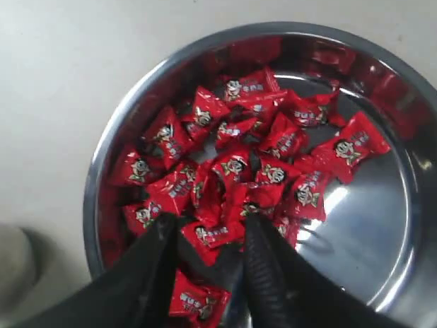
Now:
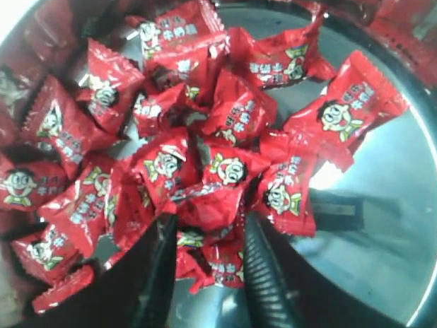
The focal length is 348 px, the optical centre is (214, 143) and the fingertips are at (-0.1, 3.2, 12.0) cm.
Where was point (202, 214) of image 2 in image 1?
[257, 198]
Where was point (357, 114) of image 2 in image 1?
[358, 149]
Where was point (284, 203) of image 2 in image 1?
[308, 198]
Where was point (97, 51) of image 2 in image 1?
[201, 93]
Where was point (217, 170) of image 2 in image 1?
[267, 173]
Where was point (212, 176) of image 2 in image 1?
[262, 177]
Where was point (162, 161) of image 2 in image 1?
[232, 164]
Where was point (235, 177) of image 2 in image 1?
[278, 178]
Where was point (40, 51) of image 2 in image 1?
[166, 88]
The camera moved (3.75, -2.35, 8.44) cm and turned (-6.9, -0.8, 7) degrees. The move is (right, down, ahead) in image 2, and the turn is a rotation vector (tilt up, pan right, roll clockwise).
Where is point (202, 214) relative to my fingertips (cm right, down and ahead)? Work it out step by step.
In image 1: (257, 198)
Lens distortion: small
Without the rotation = (257, 198) rotated by (6.9, 0.8, -7) degrees = (265, 150)
Parallax in y = 150 - 214 = -64 px
Pixels from centre = 150 - 143 = 7 px
Depth = (focal length * move down - pixels from centre * move ahead) / parallax = (348 * (-2.35) - 7 * 8.44) / (-64) = (-817.8 - 59.08) / (-64) = -876.88 / (-64) = 13.7 cm
Right of the camera = (x - centre x) * depth / focal length = (202 - 214) * 13.7 / 348 = -0.5 cm
Down from the camera = (y - centre y) * depth / focal length = (214 - 143) * 13.7 / 348 = 2.8 cm
Offset = (right, down, depth) - fingertips = (-0.5, 2.8, 13.7) - (-0.1, 3.2, 12.0) = (-0.4, -0.4, 1.7) cm
Between the fingers? no
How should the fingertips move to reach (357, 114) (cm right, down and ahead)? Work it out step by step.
In image 1: (358, 149)
Lens distortion: small
Without the rotation = (358, 149) rotated by (6.9, 0.8, -7) degrees = (362, 89)
Parallax in y = 89 - 114 = -25 px
Pixels from centre = 89 - 143 = -54 px
Depth = (focal length * move down - pixels from centre * move ahead) / parallax = (348 * (-2.35) - (-54) * 8.44) / (-25) = (-817.8 - (-455.76)) / (-25) = -362.04 / (-25) = 14.5 cm
Right of the camera = (x - centre x) * depth / focal length = (357 - 214) * 14.5 / 348 = 6.0 cm
Down from the camera = (y - centre y) * depth / focal length = (114 - 143) * 14.5 / 348 = -1.2 cm
Offset = (right, down, depth) - fingertips = (6.0, -1.2, 14.5) - (-0.1, 3.2, 12.0) = (6.1, -4.4, 2.5) cm
Between the fingers? no
